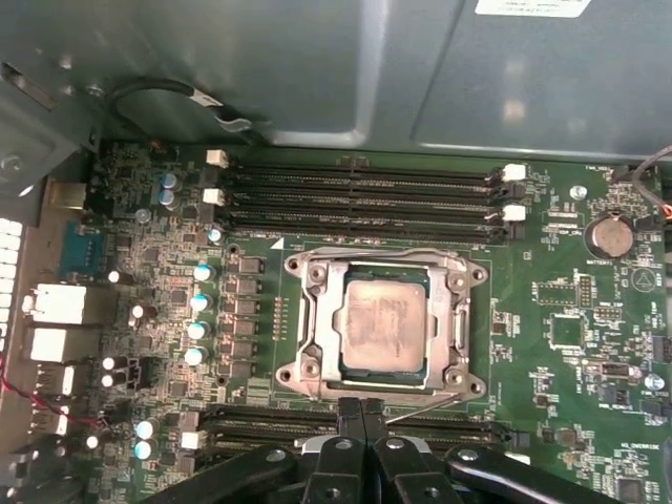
What's the straight distance from the spot at pixel (333,253) over to the spot at pixel (236,391)? Measure in metres. -> 0.083 m
what is distance of the spot at pixel (400,394) to the camera
Measure in metres. -> 0.203 m
What's the spatial distance between the spot at pixel (400,394) and the spot at pixel (108,439)? Measure in metres. -> 0.145 m
please estimate depth for the spot at pixel (39,123)
Measure in metres. -> 0.153 m
depth from camera for the spot at pixel (420,471)
Measure in metres. -> 0.095 m
